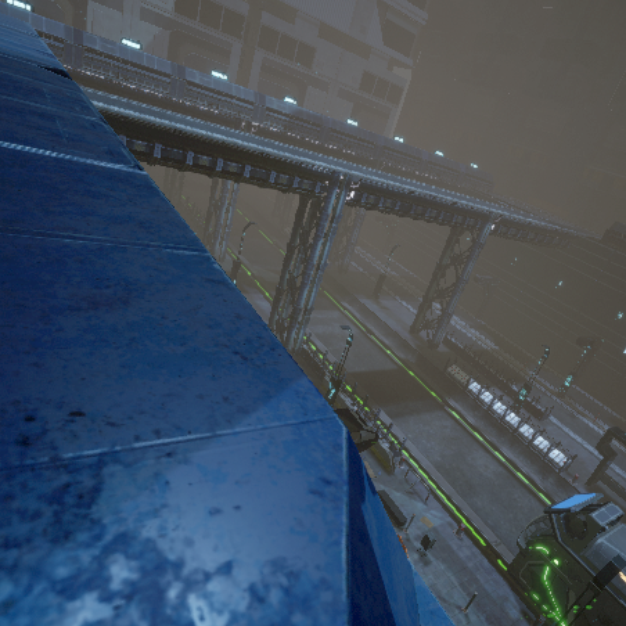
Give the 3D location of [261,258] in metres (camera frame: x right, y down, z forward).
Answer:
(-5.24, -5.64, 48.18)

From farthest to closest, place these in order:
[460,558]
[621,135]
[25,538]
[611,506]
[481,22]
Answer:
[481,22] → [621,135] → [460,558] → [611,506] → [25,538]

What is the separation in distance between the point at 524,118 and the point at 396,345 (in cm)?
4261

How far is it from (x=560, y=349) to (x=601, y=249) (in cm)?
966

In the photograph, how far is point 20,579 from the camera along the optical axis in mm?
488

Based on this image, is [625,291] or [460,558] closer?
[460,558]

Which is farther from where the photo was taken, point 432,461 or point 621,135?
point 621,135

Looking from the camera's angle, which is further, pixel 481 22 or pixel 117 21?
pixel 481 22

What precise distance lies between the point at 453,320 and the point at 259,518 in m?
46.1

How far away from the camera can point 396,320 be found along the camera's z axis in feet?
131

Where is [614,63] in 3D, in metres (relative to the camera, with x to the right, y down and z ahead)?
(35.46, -29.24, 50.00)

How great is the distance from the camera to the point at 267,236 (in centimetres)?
5398

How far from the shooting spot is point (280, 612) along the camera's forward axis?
510 mm

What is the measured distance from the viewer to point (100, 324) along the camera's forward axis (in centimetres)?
96

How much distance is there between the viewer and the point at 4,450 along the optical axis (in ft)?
2.07

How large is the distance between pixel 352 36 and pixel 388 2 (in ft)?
23.1

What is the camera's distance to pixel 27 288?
1012mm

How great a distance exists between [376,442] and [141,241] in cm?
2076

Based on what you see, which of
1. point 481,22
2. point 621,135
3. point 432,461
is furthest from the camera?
point 481,22

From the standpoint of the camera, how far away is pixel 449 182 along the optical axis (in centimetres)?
5144

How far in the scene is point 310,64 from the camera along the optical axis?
201 ft

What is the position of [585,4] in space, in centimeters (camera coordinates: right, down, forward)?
(3141, -3528, 4964)

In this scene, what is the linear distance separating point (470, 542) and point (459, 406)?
12183mm
